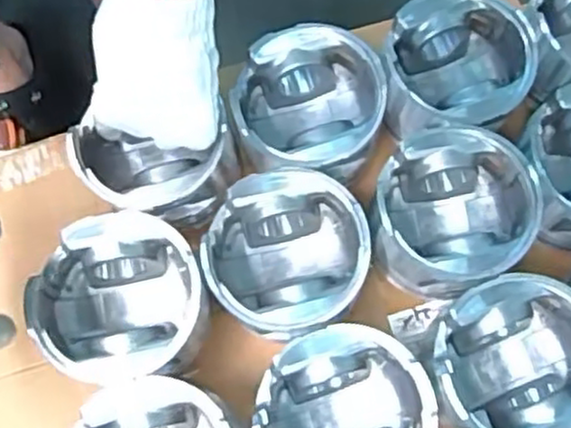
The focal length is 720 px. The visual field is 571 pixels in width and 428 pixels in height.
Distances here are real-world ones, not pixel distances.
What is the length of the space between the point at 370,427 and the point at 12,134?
1.705ft

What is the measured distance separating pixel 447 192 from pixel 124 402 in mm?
266

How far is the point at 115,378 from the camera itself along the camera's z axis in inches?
18.45

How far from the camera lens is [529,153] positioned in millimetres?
497

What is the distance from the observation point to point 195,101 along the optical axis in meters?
0.47

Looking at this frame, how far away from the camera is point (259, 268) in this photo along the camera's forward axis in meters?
0.54

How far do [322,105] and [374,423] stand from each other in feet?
0.78

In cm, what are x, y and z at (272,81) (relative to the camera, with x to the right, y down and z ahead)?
(-0.9, -10.3, 55.0)

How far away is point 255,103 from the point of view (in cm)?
56.9

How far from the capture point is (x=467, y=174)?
0.52 m

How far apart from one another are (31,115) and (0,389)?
356 mm

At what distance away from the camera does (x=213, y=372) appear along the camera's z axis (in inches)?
22.04

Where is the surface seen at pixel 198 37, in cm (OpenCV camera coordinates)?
(-5.5, -11.3, 44.9)

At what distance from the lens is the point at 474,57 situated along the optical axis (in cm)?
57.8

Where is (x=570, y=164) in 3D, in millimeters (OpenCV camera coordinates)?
(227, -41, 566)

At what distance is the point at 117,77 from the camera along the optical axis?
46.9 centimetres
